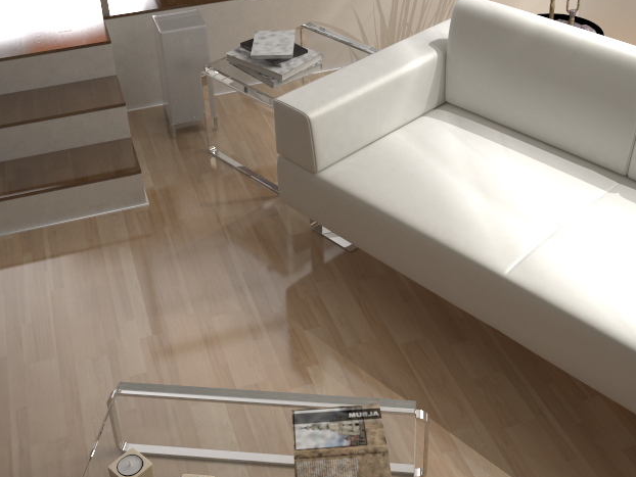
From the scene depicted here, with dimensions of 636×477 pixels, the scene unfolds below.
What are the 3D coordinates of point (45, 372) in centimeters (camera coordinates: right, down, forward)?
(-79, 38, 265)

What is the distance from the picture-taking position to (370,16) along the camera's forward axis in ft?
13.2

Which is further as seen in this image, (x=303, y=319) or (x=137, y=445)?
(x=303, y=319)

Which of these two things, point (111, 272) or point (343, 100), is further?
point (111, 272)

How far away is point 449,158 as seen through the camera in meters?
2.75

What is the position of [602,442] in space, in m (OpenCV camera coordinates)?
(0.73, 0.52, 2.39)

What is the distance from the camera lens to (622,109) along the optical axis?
2578 millimetres

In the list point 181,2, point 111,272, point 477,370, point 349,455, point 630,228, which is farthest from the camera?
point 181,2

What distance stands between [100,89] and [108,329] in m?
1.08

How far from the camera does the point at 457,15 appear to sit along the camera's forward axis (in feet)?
9.57

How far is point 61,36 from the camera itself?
346 cm

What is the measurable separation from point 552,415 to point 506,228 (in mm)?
508

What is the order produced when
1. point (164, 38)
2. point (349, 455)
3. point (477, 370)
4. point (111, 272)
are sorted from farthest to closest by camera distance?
1. point (164, 38)
2. point (111, 272)
3. point (477, 370)
4. point (349, 455)

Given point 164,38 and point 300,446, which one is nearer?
point 300,446

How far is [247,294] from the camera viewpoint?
2892 mm

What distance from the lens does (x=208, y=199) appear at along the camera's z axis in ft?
10.9

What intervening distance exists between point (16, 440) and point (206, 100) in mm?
1502

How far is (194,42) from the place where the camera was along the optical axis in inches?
136

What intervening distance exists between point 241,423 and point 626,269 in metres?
1.04

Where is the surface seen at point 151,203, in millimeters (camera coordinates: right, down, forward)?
(-614, -130, 3312)

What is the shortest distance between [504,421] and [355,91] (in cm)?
106

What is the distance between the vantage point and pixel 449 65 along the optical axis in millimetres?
2976

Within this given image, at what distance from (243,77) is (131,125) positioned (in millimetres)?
762
